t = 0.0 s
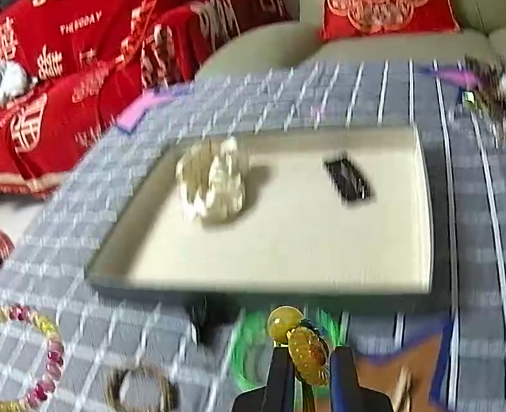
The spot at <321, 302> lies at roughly 0.264 m from the camera.
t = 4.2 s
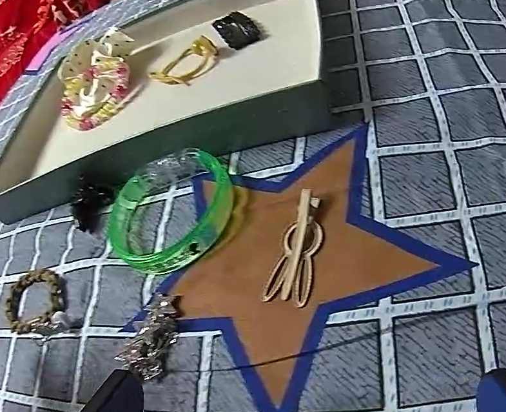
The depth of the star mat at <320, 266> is 0.172 m.
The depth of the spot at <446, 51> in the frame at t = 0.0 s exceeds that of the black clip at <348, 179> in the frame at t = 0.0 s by 0.470 m.
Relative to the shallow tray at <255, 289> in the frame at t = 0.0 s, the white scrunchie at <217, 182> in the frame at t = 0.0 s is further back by 0.121 m.
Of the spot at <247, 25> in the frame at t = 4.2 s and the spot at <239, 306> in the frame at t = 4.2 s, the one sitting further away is the spot at <247, 25> in the frame at t = 4.2 s.
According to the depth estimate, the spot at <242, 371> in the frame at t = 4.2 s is 0.157 m from the camera.
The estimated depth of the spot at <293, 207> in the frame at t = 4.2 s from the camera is 0.195 m.
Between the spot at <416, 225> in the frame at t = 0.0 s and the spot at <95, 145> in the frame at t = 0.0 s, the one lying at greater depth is the spot at <95, 145> in the frame at t = 0.0 s.
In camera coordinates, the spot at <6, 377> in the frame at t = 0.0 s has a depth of 0.315 m.
